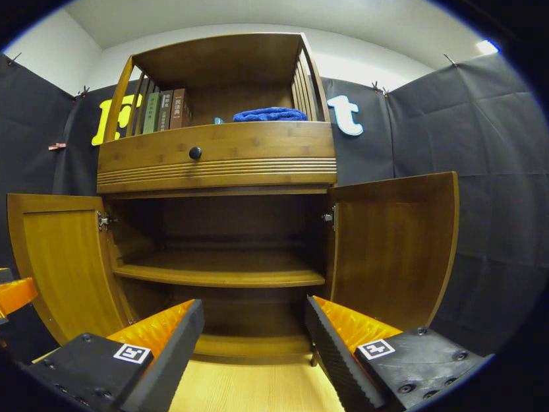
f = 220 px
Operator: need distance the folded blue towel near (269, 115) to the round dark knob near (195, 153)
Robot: 21cm
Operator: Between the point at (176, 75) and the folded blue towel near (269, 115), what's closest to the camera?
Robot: the folded blue towel near (269, 115)
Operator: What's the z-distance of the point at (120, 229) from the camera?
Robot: 44cm
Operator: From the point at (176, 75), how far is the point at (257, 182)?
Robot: 68cm
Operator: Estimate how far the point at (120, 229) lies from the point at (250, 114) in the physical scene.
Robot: 47cm
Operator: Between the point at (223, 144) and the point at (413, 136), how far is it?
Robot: 89cm
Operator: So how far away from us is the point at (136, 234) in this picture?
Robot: 53cm
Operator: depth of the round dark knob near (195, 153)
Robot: 37cm
